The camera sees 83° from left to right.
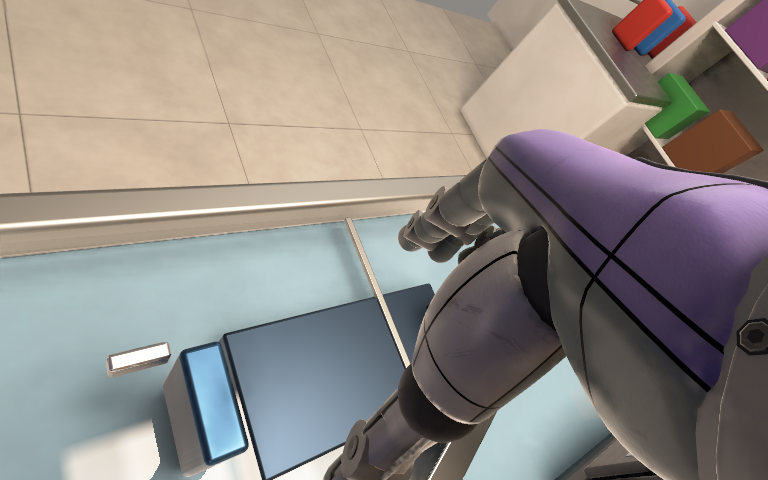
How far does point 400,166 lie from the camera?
199.4cm

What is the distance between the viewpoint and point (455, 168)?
7.236 feet

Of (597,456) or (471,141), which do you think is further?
(471,141)

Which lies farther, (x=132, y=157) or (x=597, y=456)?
(x=132, y=157)

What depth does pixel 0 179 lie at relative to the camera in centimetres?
114.4

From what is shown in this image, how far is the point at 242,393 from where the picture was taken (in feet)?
1.326

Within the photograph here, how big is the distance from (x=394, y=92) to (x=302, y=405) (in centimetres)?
205.7

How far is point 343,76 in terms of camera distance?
6.904 ft

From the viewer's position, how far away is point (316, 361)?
1.493 ft

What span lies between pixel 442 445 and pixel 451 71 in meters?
2.584

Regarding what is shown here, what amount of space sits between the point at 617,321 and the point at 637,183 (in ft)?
0.085

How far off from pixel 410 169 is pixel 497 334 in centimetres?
196.6

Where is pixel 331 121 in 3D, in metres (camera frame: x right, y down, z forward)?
(-0.229, -0.518, 1.905)

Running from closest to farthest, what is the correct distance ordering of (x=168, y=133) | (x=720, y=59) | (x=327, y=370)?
(x=327, y=370) < (x=168, y=133) < (x=720, y=59)

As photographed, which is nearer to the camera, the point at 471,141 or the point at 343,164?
the point at 343,164

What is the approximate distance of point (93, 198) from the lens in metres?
0.401

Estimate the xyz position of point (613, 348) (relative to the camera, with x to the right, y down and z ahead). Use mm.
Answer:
(33, 16, 62)

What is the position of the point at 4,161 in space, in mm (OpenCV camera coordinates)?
(-1018, -211, 1169)

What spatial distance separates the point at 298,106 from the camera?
72.67 inches

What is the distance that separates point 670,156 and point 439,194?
2273mm

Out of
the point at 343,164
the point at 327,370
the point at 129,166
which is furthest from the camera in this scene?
the point at 343,164

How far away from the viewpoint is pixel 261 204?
19.30 inches

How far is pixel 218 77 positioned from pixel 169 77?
0.601ft
